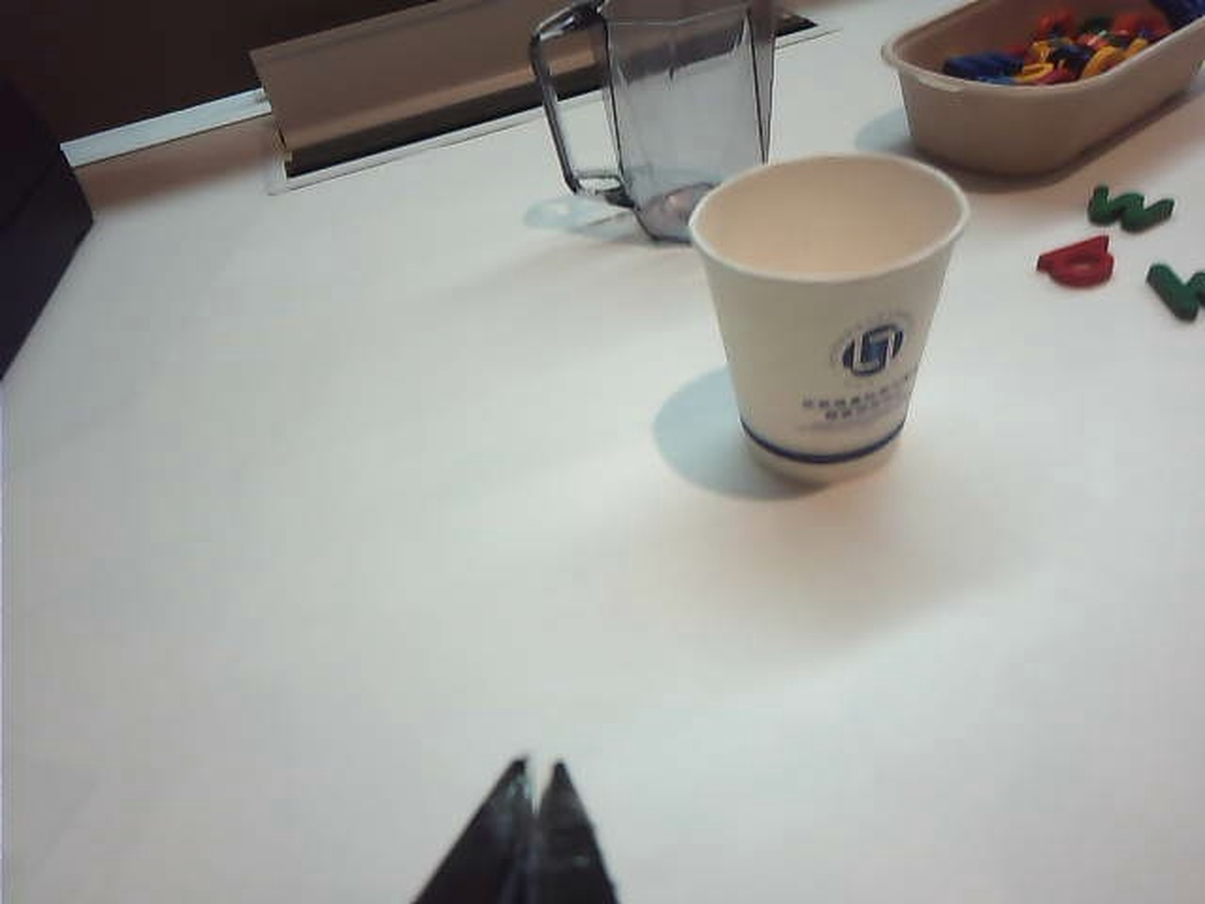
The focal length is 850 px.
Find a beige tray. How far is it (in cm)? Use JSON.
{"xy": [1013, 130], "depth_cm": 38.3}
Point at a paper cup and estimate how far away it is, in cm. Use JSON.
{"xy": [821, 249], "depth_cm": 28.5}
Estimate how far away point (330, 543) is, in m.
0.30
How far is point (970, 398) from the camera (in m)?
0.30
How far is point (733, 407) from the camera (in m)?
0.32
